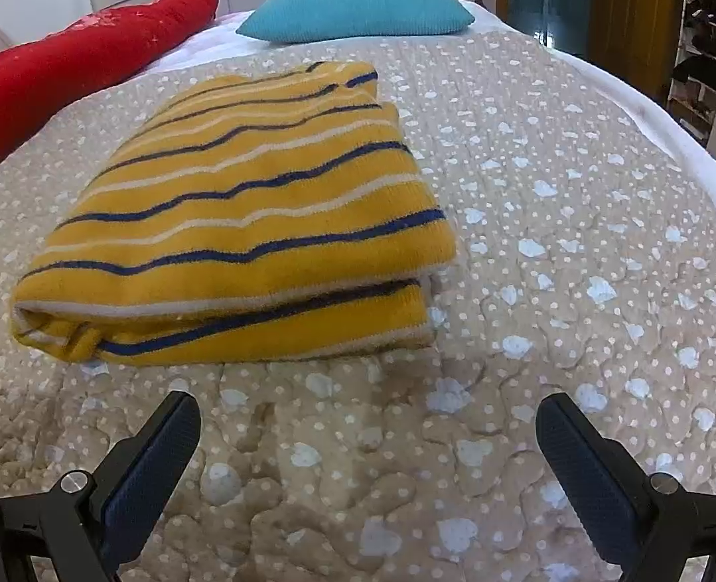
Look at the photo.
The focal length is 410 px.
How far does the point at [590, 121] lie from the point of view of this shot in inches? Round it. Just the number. 12
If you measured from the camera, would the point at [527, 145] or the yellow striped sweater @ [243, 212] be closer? yellow striped sweater @ [243, 212]
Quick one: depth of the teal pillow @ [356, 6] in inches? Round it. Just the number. 23
